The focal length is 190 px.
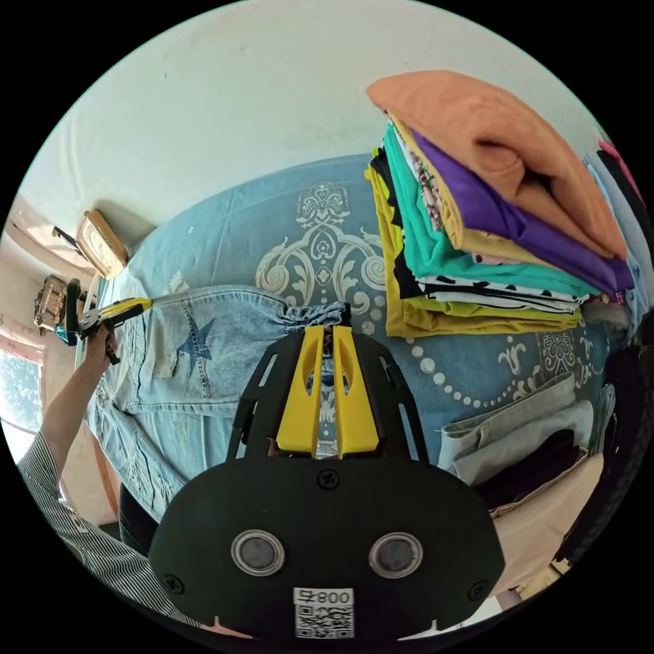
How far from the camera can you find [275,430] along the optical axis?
0.062m

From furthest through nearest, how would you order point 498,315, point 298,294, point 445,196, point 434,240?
1. point 298,294
2. point 498,315
3. point 434,240
4. point 445,196

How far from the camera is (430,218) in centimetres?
13.2

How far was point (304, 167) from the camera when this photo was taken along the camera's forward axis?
1.178ft

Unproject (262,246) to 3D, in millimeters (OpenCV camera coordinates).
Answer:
(-124, -161, 323)

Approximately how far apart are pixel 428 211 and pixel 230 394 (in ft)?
1.116

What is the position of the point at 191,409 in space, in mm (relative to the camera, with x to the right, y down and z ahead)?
(-247, 138, 276)

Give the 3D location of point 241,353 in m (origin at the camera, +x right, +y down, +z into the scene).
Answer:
(-0.135, 0.031, 0.275)

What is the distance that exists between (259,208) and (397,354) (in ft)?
1.323

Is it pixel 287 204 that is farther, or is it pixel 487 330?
pixel 287 204

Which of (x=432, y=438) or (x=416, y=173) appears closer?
(x=416, y=173)

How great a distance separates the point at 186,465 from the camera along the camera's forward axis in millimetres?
265

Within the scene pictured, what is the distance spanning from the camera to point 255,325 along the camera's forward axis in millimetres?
276

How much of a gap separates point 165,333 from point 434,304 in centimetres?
49.6

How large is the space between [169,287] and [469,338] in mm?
627

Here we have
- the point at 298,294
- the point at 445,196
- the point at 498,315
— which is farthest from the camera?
the point at 298,294

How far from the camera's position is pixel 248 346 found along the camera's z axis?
0.902 feet

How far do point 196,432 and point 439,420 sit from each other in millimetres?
396

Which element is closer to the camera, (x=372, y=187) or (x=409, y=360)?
(x=409, y=360)

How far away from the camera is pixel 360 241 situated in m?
0.281

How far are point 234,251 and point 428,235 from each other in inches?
13.83

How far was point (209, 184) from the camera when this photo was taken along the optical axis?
1.312 feet

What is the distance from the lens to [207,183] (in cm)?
39.3
